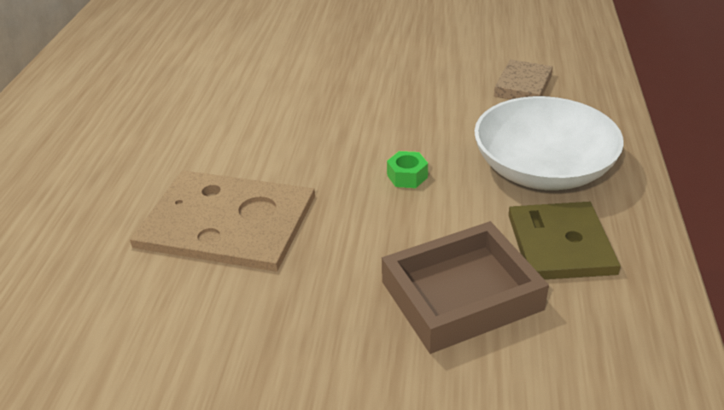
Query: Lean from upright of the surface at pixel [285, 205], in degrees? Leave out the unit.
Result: 90
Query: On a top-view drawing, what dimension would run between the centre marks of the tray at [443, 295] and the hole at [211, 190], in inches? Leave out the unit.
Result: 9.5
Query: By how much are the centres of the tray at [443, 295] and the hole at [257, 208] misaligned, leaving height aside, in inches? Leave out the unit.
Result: 7.5
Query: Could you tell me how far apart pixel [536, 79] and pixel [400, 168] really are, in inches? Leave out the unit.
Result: 8.4
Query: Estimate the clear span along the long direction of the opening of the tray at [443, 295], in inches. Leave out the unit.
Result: 3.0
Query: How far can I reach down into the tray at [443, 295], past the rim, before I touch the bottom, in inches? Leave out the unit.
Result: 0.7
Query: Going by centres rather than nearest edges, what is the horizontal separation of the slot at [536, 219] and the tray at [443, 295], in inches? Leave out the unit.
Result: 3.9
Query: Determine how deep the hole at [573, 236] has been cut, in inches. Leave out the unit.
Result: 0.3
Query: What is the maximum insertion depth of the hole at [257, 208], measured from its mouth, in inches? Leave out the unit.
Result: 0.2
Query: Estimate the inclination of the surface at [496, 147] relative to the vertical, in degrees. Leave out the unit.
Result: 52
